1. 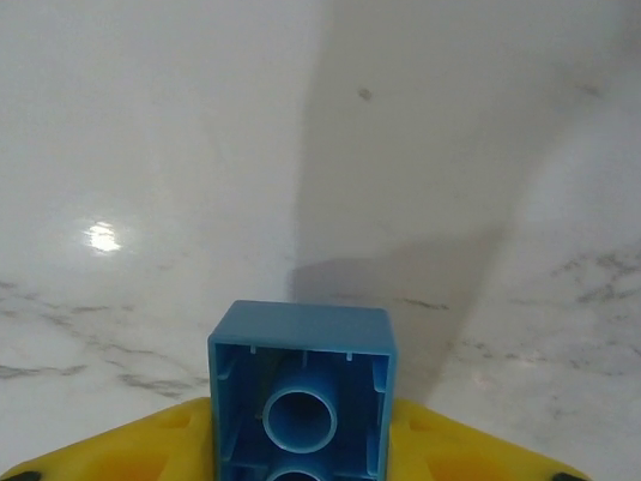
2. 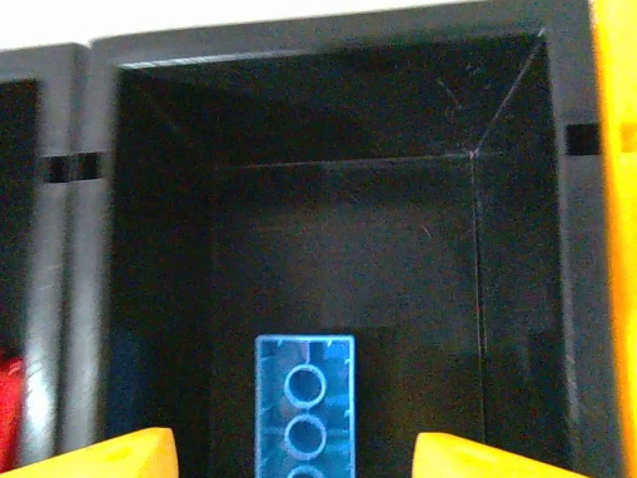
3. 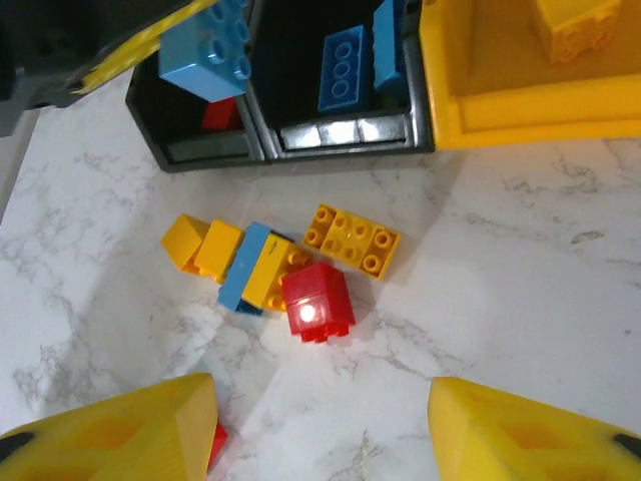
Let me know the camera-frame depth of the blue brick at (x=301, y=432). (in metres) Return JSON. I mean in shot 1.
{"answer_m": 0.09}

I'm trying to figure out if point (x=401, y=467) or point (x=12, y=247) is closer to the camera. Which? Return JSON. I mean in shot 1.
{"answer": "point (x=401, y=467)"}

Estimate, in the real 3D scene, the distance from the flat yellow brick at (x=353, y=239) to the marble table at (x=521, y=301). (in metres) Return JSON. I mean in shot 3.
{"answer_m": 0.10}

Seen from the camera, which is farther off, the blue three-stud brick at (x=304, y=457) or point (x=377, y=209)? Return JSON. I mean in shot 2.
{"answer": "point (x=377, y=209)"}

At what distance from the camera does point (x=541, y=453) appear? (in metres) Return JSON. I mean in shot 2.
{"answer_m": 0.12}

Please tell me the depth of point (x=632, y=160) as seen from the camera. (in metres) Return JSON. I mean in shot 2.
{"answer_m": 0.10}

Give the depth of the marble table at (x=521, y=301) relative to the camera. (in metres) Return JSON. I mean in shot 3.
{"answer_m": 0.22}

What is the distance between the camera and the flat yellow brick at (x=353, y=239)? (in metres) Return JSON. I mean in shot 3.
{"answer_m": 0.25}

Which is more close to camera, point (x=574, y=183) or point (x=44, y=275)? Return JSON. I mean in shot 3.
{"answer": "point (x=574, y=183)"}

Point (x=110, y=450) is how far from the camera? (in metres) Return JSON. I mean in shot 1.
{"answer_m": 0.07}

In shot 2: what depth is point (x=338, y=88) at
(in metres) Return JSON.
{"answer_m": 0.13}

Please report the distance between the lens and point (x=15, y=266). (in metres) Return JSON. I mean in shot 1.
{"answer_m": 0.11}

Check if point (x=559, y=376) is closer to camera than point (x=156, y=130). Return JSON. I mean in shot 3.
{"answer": true}

